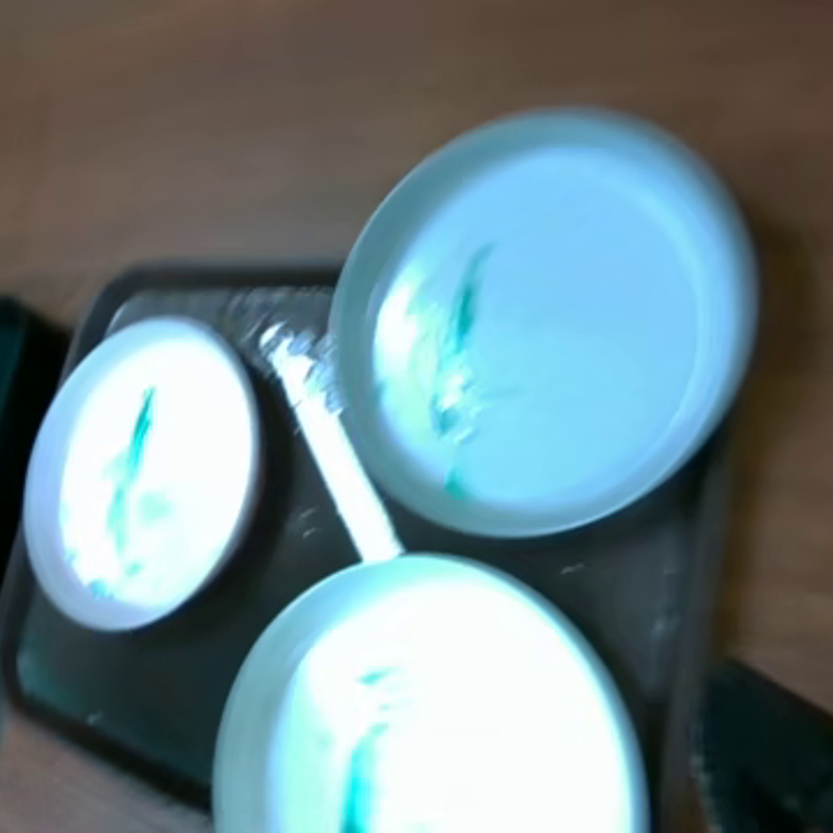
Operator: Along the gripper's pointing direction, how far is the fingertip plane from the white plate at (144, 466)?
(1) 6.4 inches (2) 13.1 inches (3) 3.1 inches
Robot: 2
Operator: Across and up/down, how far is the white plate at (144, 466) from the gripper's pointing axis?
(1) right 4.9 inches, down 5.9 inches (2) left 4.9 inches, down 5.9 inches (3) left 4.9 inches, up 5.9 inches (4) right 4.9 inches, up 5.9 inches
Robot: 2
